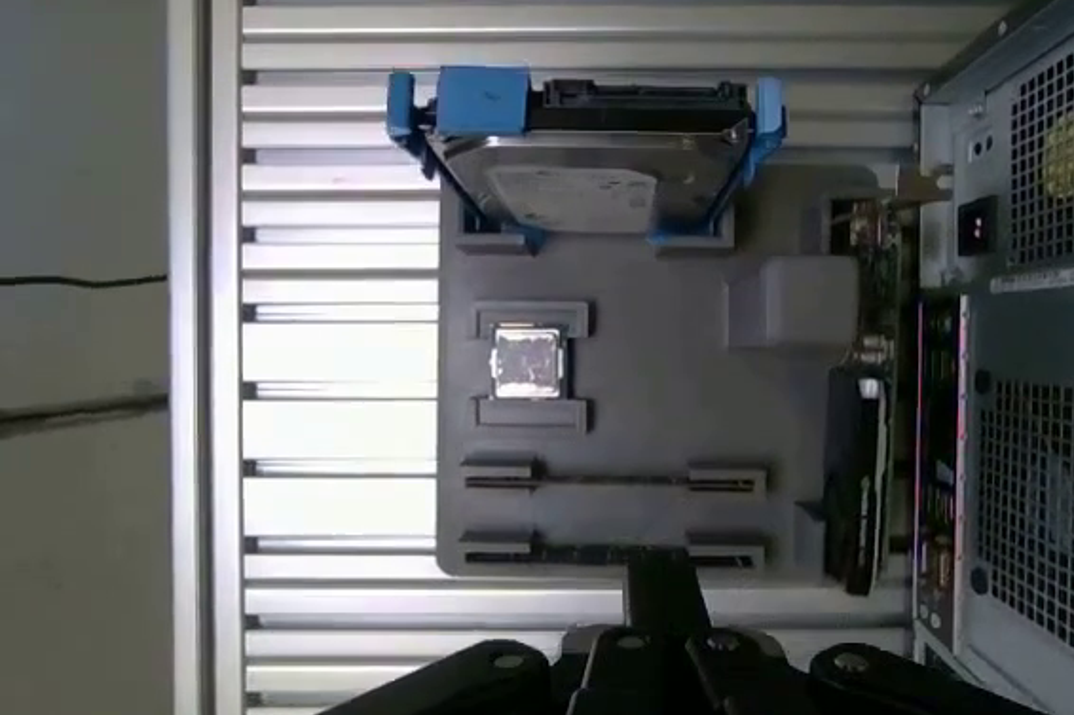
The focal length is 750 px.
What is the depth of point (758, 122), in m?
0.214
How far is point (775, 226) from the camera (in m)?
0.366
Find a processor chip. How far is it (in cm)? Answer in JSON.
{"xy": [526, 361], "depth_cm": 35.5}
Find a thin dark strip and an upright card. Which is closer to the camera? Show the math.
Thin dark strip: at (608, 552), depth ≈ 36.5 cm
Upright card: at (864, 463), depth ≈ 29.7 cm
Compare the depths: 29.7 < 36.5
Closer: upright card
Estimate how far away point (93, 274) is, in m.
1.155
